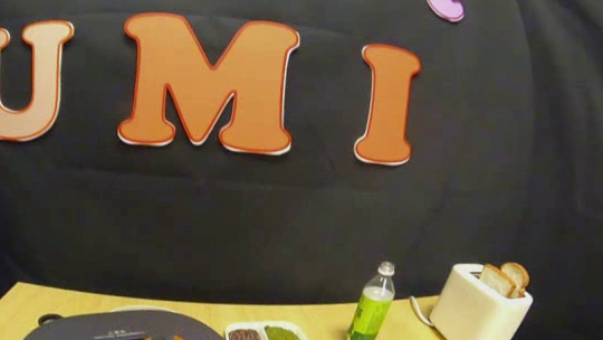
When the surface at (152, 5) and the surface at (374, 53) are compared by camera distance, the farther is the surface at (374, 53).
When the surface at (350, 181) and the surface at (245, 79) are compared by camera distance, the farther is the surface at (350, 181).
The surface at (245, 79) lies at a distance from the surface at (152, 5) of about 0.272 metres.
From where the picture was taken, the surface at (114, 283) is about 0.729 metres away.
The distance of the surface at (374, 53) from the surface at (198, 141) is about 0.476 metres.
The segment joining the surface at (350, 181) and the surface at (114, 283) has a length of 0.627 metres.
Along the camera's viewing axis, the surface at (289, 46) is 0.733 metres out.
